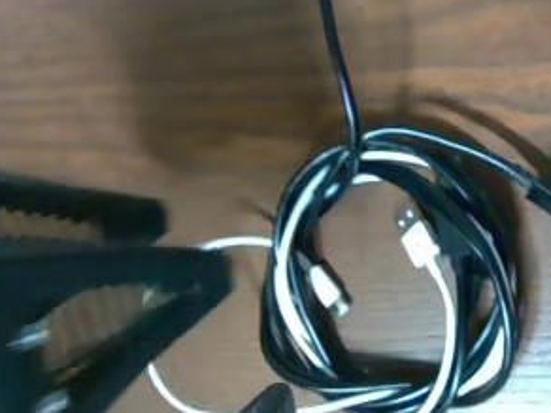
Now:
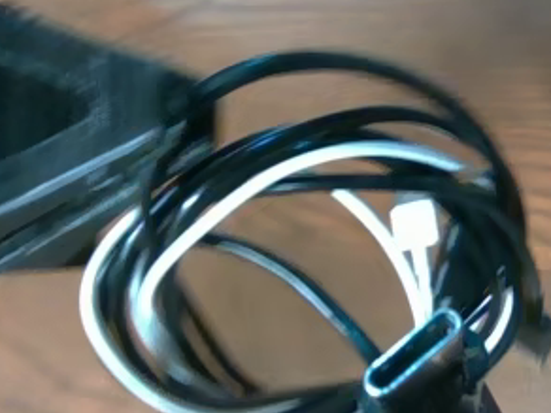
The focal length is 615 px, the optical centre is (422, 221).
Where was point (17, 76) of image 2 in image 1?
moved
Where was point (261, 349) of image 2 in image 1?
out of view
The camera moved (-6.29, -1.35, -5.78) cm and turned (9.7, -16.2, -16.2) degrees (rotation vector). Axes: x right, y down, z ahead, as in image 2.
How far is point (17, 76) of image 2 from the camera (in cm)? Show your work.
Same point in image 1: it moved, so can't triangulate
Depth by eye ≈ 11.4 cm
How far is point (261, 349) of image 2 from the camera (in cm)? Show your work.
Same point in image 1: out of view, so can't triangulate
Depth by eye ≈ 47.8 cm
